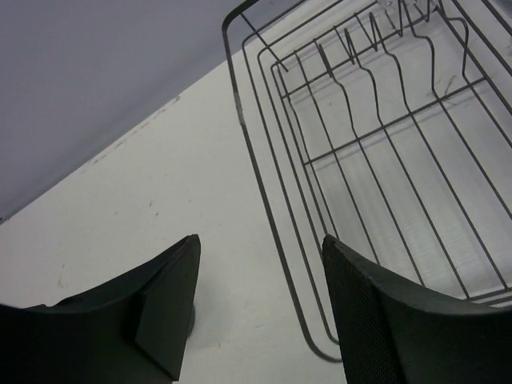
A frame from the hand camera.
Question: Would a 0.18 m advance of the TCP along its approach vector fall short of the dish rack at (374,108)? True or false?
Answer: True

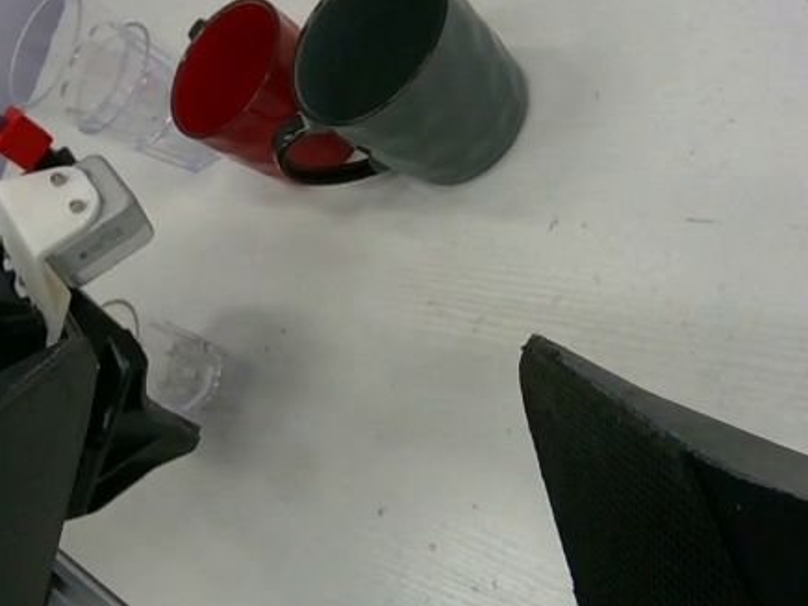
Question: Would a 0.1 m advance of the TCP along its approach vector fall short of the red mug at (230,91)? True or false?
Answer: True

